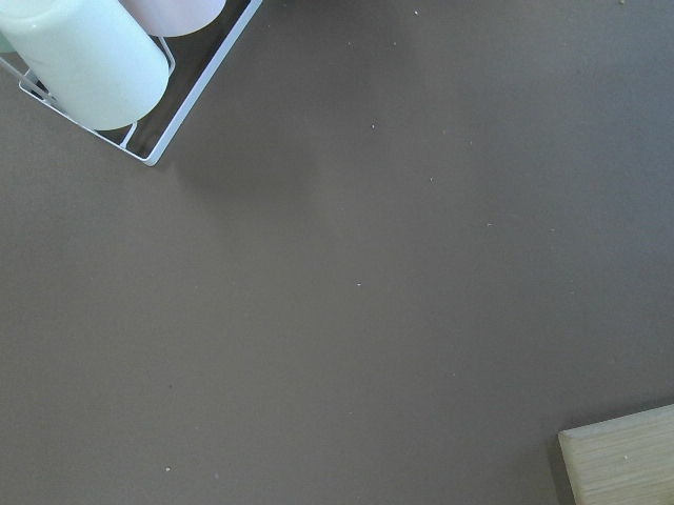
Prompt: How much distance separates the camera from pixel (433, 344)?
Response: 15.3 inches.

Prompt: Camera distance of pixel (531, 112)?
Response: 16.3 inches.

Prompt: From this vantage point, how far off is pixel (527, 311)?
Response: 15.4 inches.

